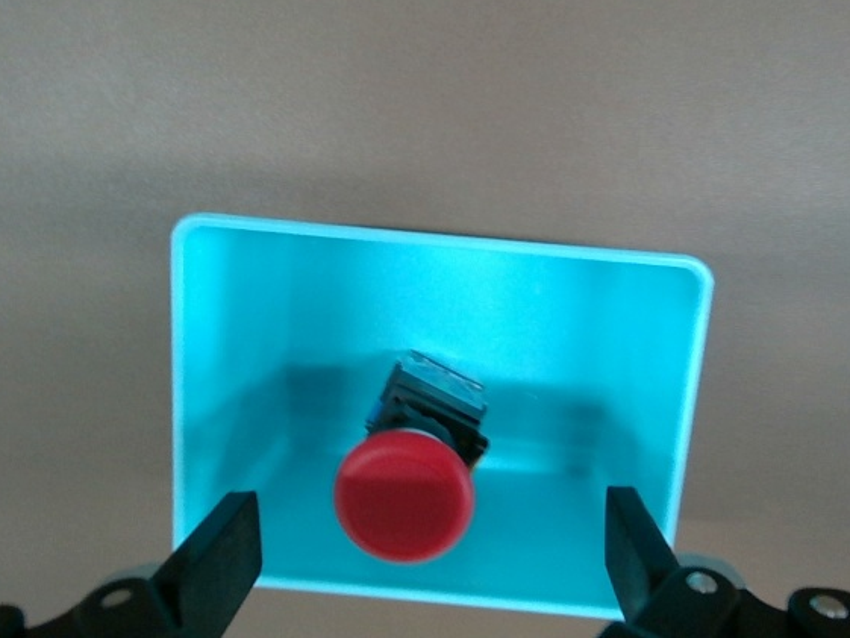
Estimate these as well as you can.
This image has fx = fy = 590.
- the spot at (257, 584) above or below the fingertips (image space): below
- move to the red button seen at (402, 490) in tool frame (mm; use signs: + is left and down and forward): +8, -8, -8
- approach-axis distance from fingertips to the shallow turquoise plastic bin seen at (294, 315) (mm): 68
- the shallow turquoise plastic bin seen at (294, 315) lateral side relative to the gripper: left
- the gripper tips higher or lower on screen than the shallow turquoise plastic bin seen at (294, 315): lower
